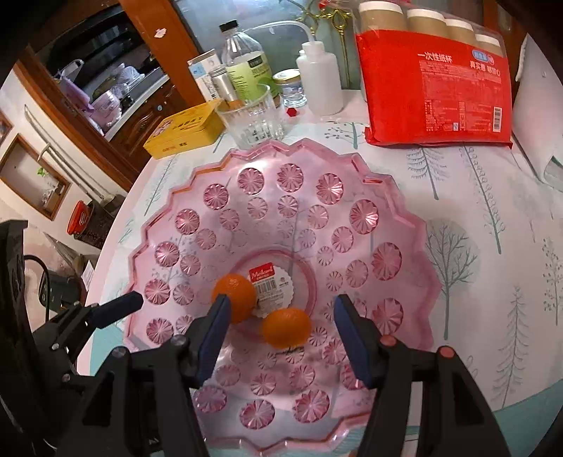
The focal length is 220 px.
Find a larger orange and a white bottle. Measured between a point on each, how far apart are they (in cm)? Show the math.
Larger orange: pixel (237, 288), depth ≈ 17.8 cm
White bottle: pixel (317, 67), depth ≈ 23.5 cm
Gap in the image plane ≈ 30.9 cm
Depth gap = 23.5 - 17.8 = 5.7 cm
Total distance = √(gap in the image plane² + depth gap²) = √(30.9² + 5.7²) = 31.4 cm
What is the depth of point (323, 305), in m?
0.188
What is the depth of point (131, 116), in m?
0.859
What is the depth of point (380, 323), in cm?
13.4
